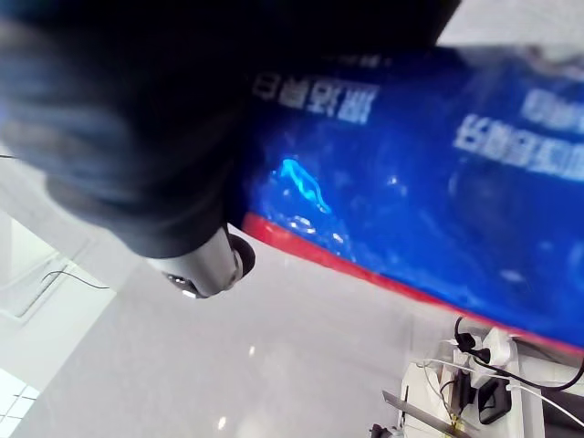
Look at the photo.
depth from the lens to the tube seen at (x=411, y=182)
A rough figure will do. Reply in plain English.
The tube seen at (x=411, y=182) is at a depth of 0.06 m.
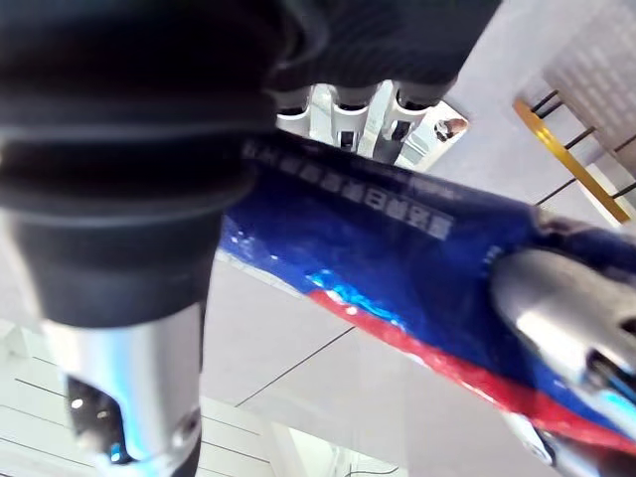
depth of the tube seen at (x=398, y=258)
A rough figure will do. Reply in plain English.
The tube seen at (x=398, y=258) is at a depth of 0.09 m.
